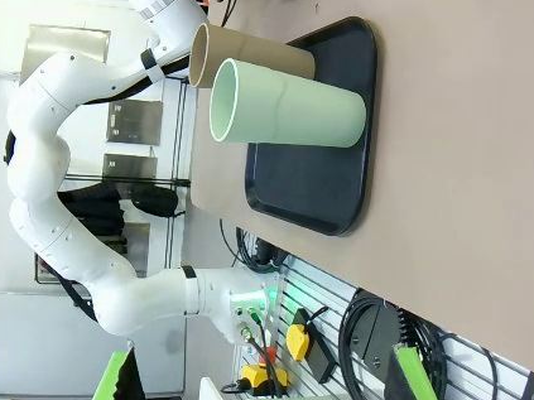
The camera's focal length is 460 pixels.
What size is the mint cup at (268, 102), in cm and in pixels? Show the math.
Actual size ≈ 17.1 cm
Edges: (211, 100), (364, 107)
Size in the image = √((364 - 211)² + (107 - 100)²) = 153 px
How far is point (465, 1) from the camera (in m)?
0.347
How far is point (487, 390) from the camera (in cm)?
47.8
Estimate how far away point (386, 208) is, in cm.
46.2
